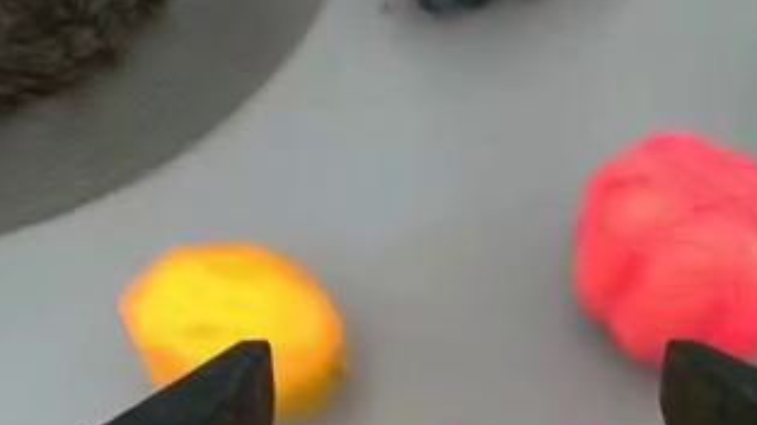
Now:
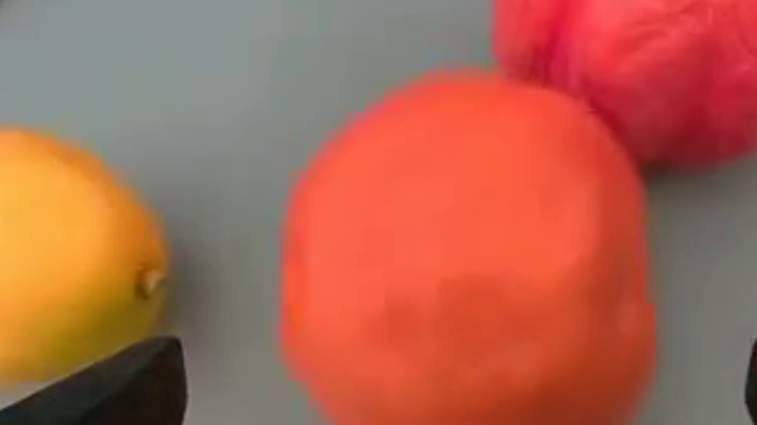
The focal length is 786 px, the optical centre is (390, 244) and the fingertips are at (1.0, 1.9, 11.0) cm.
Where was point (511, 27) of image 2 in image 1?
[594, 268]
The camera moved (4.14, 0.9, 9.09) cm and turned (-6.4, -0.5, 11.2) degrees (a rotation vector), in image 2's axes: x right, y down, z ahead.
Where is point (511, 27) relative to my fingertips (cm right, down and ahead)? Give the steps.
In image 1: (594, 268)
Lens distortion: small
Without the rotation = (594, 268) rotated by (6.4, 0.5, -11.2) degrees = (595, 139)
Disparity in y = 139 − 27 = 112 px
Pixels from centre = 139 − 244 = -105 px
Depth = (focal length × move down − pixels from centre × move ahead) ÷ disparity = (786 × 0.9 − (-105) × 9.09) ÷ 112 = (707.4 − (-954.45)) ÷ 112 = 1661.85 ÷ 112 = 14.8 cm
Right of the camera = (x − centre x) × depth ÷ focal length = (511 − 390) × 14.8 ÷ 786 = 2.3 cm
Down from the camera = (y − centre y) × depth ÷ focal length = (27 − 244) × 14.8 ÷ 786 = -4.1 cm
From the fingertips = (right, down, depth) − fingertips = (2.3, -4.1, 14.8) − (1.0, 1.9, 11.0) = (1.3, -6.0, 3.8) cm
Would the fingertips close on that exact spot? no
